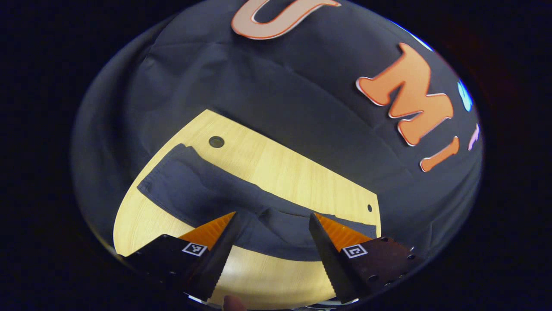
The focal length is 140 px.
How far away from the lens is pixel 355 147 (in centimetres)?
47.8

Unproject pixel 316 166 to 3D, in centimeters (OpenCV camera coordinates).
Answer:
(19.8, 4.4, 64.4)

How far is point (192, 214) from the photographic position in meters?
0.273

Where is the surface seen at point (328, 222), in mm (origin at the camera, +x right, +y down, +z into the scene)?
(53, 73, 118)

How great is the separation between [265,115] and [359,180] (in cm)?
63.4

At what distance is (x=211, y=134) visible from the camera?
1.546 feet

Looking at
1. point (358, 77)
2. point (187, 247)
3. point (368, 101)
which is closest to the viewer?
point (187, 247)

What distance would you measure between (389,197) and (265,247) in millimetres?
808

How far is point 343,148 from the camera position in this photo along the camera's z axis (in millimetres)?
511

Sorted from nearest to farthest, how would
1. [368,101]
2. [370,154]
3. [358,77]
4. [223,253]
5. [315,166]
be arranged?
[223,253], [358,77], [368,101], [370,154], [315,166]

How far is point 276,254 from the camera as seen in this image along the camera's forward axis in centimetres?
30.1

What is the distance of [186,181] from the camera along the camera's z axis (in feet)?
1.044

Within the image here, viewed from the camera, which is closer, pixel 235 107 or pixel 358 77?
pixel 358 77

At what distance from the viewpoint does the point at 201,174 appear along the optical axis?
35.3 centimetres

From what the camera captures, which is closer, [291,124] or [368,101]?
[368,101]

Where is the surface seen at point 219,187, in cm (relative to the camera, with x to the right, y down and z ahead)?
(-15.8, 9.2, 35.6)

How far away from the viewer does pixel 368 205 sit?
2.153ft

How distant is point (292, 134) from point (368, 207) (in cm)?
67.5

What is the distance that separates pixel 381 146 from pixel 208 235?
1.936 feet

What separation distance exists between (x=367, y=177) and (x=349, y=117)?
45.5cm

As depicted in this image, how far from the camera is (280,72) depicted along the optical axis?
33.3 cm

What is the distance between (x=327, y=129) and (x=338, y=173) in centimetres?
33.5

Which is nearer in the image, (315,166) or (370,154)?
(370,154)
